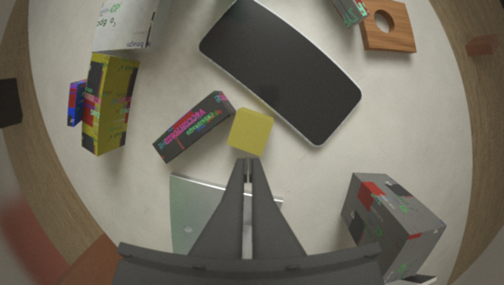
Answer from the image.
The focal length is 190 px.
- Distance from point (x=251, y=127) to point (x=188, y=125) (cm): 6
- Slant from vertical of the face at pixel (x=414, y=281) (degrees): 40
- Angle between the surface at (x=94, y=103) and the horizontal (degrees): 0
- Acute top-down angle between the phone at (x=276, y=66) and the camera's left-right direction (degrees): 39
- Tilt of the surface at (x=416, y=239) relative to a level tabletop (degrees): 0
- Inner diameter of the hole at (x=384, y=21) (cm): 3
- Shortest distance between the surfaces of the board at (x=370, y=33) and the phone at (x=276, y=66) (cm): 4
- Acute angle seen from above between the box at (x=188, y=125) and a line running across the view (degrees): 35
